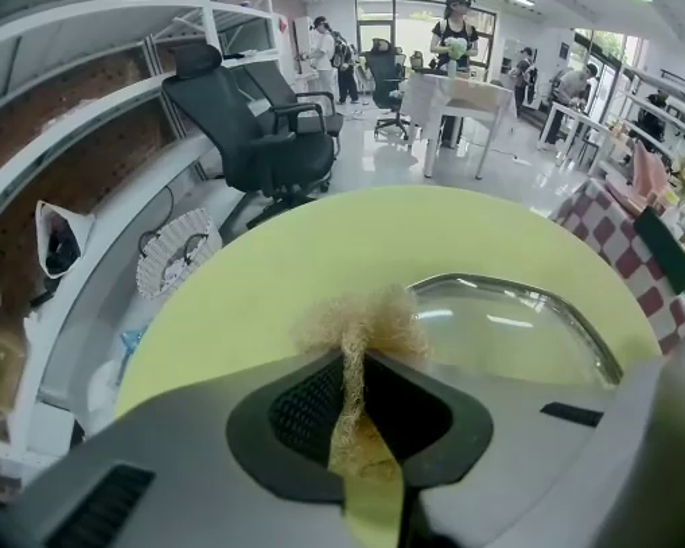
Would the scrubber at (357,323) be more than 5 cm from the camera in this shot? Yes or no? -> Yes.
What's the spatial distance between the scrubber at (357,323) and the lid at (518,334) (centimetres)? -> 14.1 cm.
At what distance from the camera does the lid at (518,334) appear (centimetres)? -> 13.6 cm.
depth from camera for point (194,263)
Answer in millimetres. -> 686 mm.
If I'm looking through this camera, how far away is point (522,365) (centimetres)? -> 12.2 cm.
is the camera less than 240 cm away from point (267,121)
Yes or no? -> Yes.
